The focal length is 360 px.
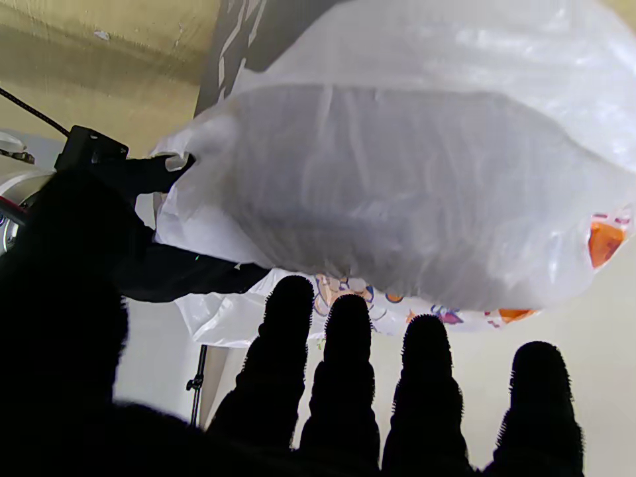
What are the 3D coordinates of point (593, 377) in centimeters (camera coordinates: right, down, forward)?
(24.0, 12.2, 32.5)

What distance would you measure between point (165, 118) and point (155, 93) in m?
0.07

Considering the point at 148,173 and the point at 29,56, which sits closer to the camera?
the point at 148,173

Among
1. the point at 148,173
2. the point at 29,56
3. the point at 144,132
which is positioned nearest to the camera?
the point at 148,173

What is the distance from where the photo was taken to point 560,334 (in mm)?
350

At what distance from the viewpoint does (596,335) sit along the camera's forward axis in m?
0.33

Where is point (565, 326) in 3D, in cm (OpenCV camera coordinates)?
(23.2, 8.3, 35.0)

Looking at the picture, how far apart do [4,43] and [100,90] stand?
0.358 feet

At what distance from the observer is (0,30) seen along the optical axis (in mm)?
386

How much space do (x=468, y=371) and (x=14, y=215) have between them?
0.43 metres

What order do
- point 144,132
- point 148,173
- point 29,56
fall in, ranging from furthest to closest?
point 144,132
point 29,56
point 148,173

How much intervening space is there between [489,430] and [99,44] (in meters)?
0.59

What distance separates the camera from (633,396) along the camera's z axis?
0.30 meters

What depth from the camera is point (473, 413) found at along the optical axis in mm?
382

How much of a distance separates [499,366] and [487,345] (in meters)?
0.02

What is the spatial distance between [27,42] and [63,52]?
0.126ft

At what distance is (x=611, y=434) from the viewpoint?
304mm

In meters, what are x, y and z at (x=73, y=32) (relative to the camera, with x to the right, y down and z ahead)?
(-0.268, -0.226, 0.382)

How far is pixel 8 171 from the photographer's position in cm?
26.9

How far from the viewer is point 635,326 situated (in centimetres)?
31.4

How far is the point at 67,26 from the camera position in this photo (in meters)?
0.37
